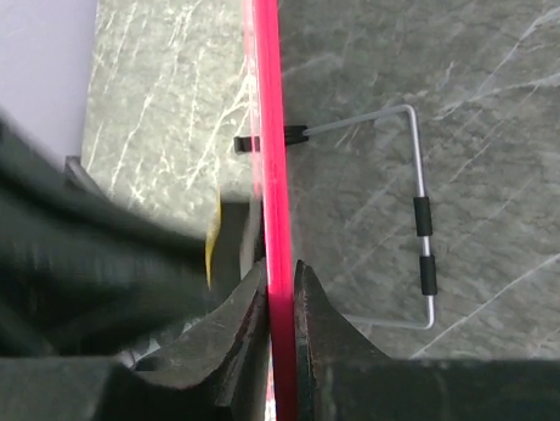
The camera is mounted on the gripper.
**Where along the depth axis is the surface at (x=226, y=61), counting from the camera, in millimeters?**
466 mm

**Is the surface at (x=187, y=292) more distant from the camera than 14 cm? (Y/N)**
Y

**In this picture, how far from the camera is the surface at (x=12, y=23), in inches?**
26.0 in

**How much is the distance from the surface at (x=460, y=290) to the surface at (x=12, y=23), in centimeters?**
67.2 cm

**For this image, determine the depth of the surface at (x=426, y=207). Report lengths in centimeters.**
31.5 cm

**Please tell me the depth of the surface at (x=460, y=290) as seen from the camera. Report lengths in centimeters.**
30.3 cm

